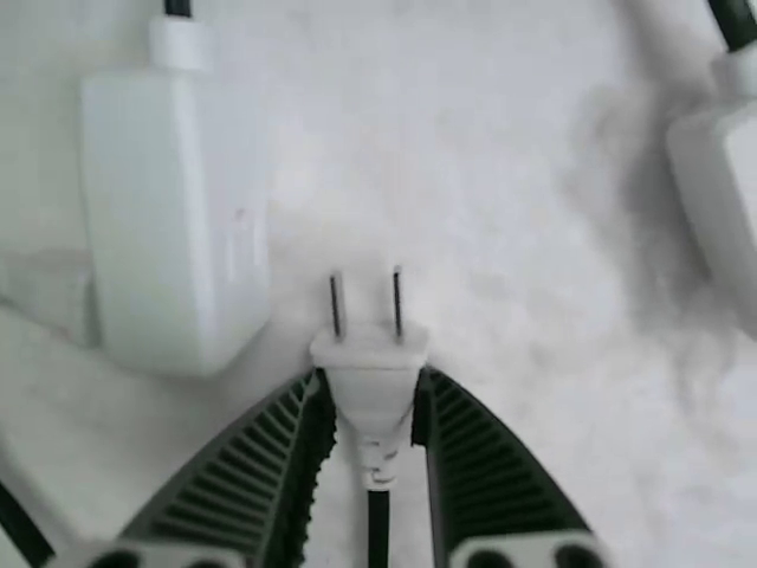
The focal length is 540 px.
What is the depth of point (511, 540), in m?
0.079
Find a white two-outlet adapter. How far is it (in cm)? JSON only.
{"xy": [713, 141], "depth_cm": 9.7}
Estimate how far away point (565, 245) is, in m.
0.122
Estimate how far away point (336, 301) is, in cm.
12.7
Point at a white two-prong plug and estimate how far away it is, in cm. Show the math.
Position in the image: (371, 361)
Edges: (313, 361), (414, 387)
Span in the image = sqrt((414 - 313)**2 + (387 - 361)**2) = 104 px
Actual span ~ 2.3 cm
Depth = focal length * actual span / span in the image = 540 * 2.3 / 104 = 11.9 cm
